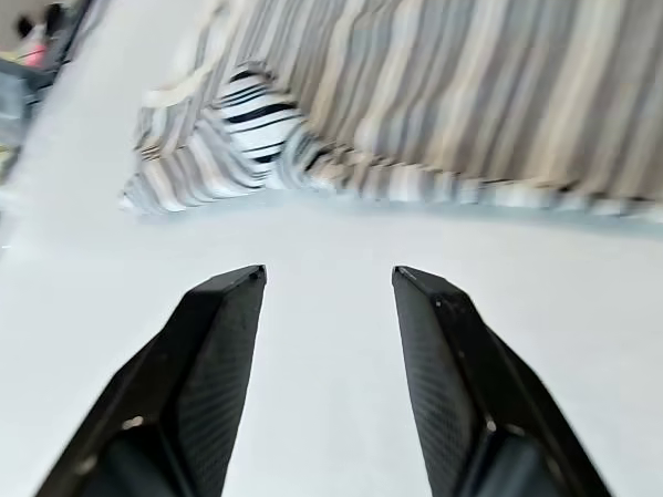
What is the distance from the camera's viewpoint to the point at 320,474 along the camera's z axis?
0.137 meters

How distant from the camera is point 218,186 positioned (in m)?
0.218

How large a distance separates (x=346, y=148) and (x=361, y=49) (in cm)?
6.5

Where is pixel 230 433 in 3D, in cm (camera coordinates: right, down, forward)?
(-2.3, 4.1, 7.4)

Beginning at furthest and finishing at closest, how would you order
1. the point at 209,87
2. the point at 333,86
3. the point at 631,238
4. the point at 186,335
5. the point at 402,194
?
the point at 209,87 > the point at 333,86 > the point at 402,194 > the point at 631,238 > the point at 186,335

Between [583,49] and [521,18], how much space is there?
3.4 centimetres

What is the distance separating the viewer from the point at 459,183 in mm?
141

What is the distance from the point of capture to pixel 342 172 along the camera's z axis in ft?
0.575

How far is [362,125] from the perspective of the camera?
0.596 ft

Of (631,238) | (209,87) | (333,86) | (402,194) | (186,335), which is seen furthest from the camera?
(209,87)

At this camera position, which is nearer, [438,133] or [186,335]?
[186,335]

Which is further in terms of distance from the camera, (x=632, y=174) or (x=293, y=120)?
(x=293, y=120)

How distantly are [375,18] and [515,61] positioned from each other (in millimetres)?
91

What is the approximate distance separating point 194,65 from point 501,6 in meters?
0.246

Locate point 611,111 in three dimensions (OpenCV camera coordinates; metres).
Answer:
(0.102, -0.050, 0.121)

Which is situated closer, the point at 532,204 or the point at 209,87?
the point at 532,204

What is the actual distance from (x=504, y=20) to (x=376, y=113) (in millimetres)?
68

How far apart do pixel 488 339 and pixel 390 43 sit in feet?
0.599

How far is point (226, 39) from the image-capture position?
0.954 ft

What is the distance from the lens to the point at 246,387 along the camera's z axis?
3.37 inches

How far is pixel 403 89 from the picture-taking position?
0.176 meters

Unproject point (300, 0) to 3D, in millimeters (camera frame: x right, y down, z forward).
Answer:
(-22, -179, 249)

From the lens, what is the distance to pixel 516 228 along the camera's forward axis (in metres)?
0.129
